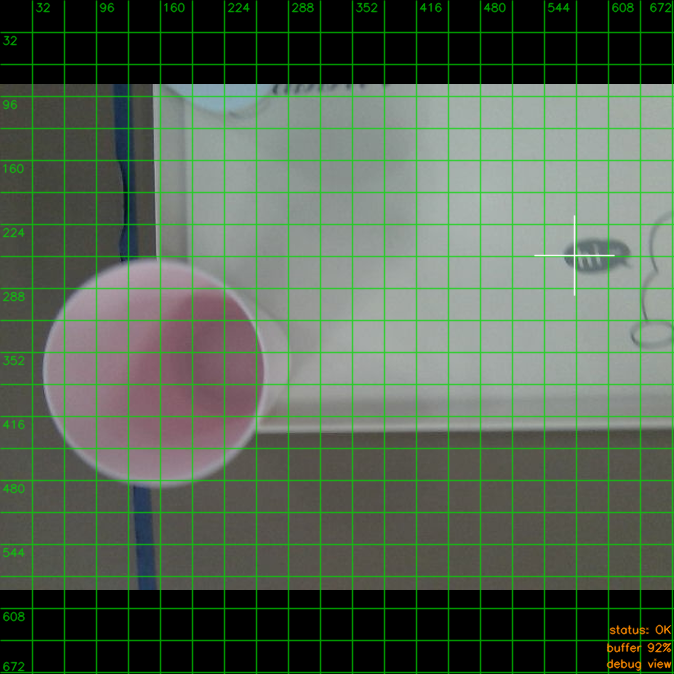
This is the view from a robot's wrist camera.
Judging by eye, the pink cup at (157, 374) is twenty-two centimetres from the camera.
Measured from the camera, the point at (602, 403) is twenty-two centimetres away.
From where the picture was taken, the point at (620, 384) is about twenty-two centimetres away.
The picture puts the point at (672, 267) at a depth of twenty-two centimetres.
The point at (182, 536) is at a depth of twenty-five centimetres.
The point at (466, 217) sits twenty-three centimetres from the camera.
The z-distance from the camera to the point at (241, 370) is twenty-four centimetres.
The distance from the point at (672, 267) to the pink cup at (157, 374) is twenty-four centimetres.
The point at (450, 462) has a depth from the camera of twenty-three centimetres.
